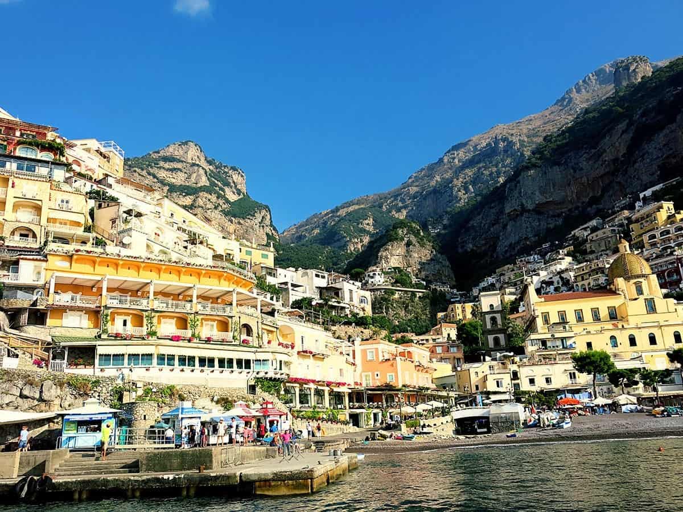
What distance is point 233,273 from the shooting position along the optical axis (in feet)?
162

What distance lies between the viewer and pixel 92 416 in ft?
78.2

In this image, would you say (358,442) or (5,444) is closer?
(5,444)

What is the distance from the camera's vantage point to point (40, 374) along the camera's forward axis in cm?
2967

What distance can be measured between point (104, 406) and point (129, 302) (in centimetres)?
1263

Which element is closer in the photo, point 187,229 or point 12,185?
point 12,185

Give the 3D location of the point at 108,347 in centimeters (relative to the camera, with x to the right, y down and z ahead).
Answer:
(-1521, 598, 3550)

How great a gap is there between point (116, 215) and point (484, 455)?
41141mm

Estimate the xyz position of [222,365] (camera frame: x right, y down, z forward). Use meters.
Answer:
(-8.70, 7.99, 39.59)

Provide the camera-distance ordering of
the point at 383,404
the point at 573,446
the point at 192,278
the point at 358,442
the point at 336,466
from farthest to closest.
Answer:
1. the point at 383,404
2. the point at 192,278
3. the point at 358,442
4. the point at 573,446
5. the point at 336,466

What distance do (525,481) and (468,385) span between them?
4933cm

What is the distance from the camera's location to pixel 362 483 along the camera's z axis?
68.9 feet

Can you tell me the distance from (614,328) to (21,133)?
2894 inches

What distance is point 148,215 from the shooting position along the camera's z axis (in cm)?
5881

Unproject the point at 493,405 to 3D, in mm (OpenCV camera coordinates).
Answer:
(13509, 13257, 48156)

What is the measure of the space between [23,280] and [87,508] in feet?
90.0

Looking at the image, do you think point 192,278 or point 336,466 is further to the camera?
point 192,278

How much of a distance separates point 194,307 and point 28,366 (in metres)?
13.4

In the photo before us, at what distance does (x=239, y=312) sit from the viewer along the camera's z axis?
45.3 metres

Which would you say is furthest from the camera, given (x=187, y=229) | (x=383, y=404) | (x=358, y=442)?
(x=187, y=229)

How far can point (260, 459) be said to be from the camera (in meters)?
23.9

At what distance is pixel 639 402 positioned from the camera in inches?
2188

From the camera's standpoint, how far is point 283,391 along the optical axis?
42.4 m
